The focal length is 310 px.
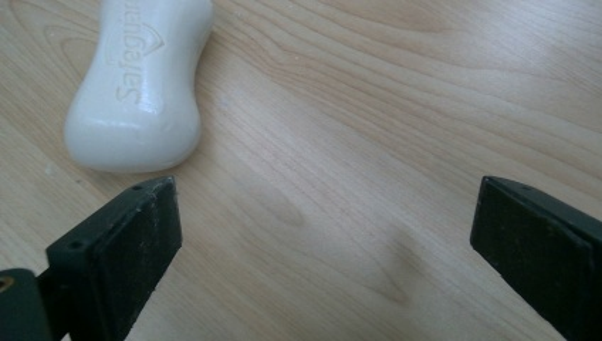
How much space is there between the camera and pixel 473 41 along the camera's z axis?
160mm

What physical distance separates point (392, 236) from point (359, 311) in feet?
0.104

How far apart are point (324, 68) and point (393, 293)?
10.7 centimetres

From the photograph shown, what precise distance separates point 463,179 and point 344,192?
5.2 cm

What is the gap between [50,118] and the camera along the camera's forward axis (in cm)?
14.5

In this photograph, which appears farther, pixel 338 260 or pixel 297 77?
pixel 297 77

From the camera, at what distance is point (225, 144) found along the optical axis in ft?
0.457

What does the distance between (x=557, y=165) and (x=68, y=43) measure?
0.245 meters

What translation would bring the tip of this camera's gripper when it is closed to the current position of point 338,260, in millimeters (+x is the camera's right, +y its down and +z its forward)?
(6, 27, 9)

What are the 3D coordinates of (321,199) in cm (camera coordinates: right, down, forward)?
(0.9, 1.2, 13.0)

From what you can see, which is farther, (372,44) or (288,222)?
(372,44)

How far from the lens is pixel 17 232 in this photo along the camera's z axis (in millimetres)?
126

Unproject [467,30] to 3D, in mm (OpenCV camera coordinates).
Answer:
(90, -75, 163)

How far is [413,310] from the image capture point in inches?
4.50

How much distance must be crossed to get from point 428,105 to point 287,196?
0.262 ft

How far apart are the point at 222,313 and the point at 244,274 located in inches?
0.62

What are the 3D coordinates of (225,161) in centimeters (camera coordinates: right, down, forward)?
(-3.3, -0.4, 13.7)

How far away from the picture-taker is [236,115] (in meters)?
0.145

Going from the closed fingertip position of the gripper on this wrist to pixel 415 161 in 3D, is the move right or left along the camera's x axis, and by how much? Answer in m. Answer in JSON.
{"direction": "right", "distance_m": 0.042}

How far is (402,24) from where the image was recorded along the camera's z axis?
164 mm

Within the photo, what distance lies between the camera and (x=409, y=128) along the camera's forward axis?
0.465 ft

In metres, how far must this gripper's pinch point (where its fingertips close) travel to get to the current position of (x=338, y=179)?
0.023

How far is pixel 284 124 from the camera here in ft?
0.469

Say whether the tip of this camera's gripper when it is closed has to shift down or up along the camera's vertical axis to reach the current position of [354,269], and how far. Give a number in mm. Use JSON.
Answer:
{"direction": "down", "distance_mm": 30}

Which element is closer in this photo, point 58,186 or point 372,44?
point 58,186
